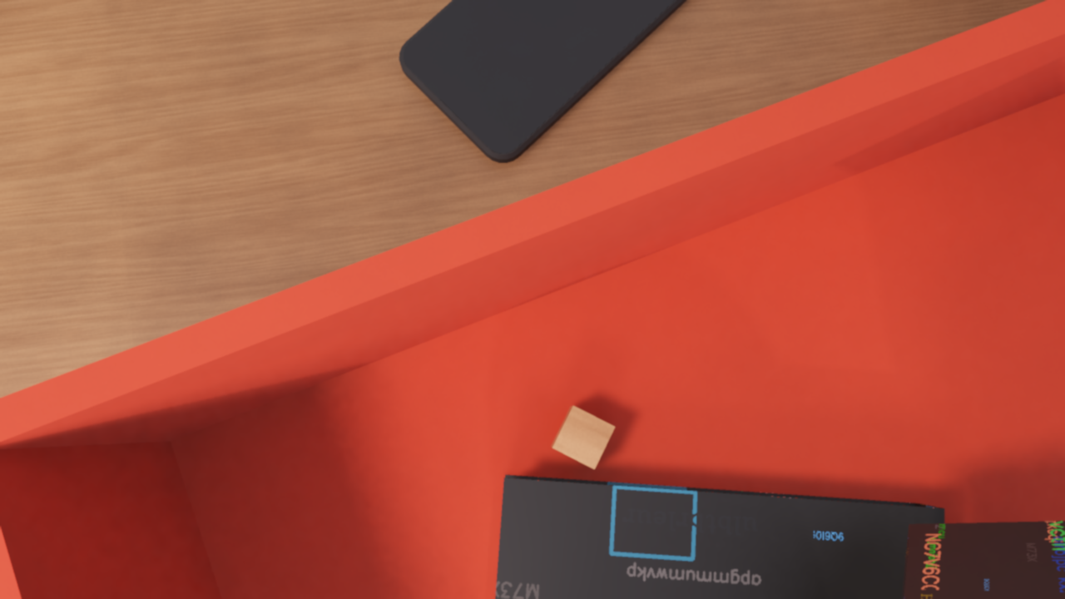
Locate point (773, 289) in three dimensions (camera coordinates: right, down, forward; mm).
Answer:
(99, -4, 339)

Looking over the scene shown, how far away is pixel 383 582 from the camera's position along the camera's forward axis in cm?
32.0

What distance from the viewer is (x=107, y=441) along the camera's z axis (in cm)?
27.2

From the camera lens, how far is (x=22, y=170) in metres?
0.346

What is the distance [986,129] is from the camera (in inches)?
13.81

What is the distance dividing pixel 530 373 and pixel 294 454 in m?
0.099

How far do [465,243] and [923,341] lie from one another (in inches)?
8.44

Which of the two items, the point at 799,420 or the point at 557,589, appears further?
the point at 799,420

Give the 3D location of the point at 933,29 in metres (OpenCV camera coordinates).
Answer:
(0.176, -0.118, 0.361)

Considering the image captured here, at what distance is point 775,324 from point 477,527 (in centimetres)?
14.5

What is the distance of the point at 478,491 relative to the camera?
1.069 feet

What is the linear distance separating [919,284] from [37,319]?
36.3cm

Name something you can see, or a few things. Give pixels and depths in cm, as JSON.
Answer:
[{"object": "cube", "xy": [582, 437], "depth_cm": 31.2}]

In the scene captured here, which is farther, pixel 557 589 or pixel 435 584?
pixel 435 584

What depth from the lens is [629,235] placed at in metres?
0.276

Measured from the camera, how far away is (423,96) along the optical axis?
0.353m

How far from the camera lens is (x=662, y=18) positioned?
0.353 meters

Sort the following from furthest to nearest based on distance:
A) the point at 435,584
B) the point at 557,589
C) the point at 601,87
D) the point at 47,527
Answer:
the point at 601,87
the point at 435,584
the point at 557,589
the point at 47,527
